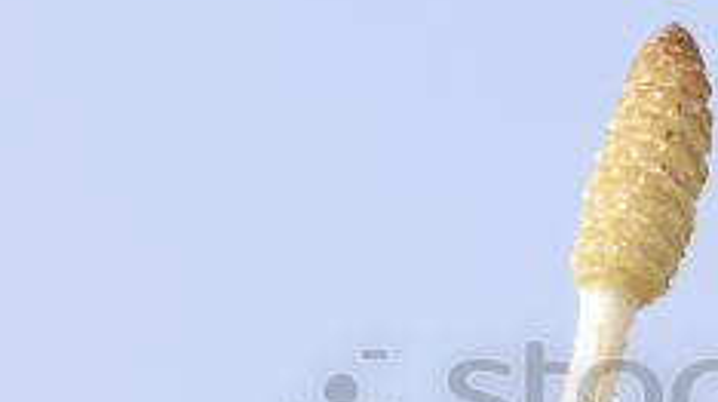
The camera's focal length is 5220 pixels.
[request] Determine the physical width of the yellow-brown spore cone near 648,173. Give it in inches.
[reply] 0.4 inches
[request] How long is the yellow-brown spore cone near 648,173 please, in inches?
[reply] 1.1 inches
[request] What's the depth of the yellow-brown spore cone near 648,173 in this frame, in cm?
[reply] 50.4 centimeters
